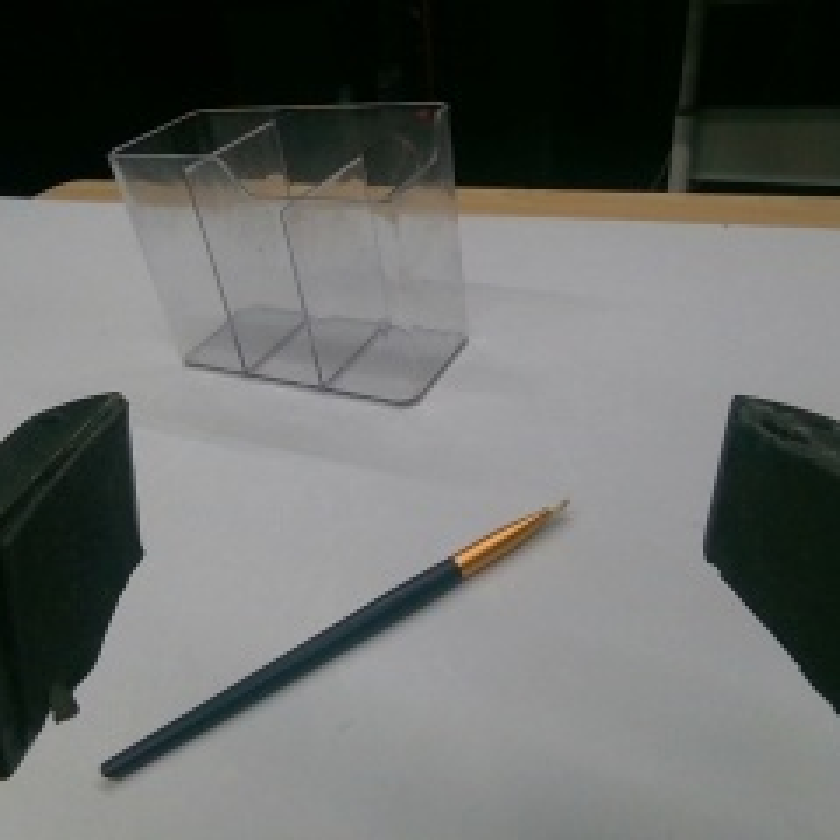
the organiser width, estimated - 0.134 m
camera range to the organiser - 0.280 m
